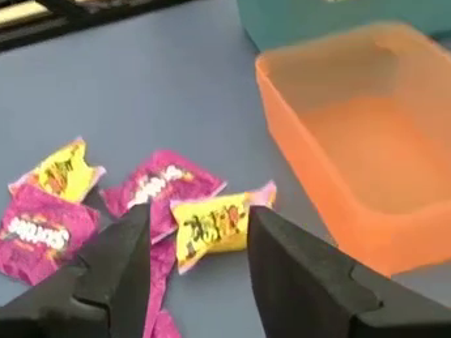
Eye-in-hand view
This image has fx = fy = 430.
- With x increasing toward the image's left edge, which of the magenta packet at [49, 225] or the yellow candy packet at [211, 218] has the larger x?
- The magenta packet.
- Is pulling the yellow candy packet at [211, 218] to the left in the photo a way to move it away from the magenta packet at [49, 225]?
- No.
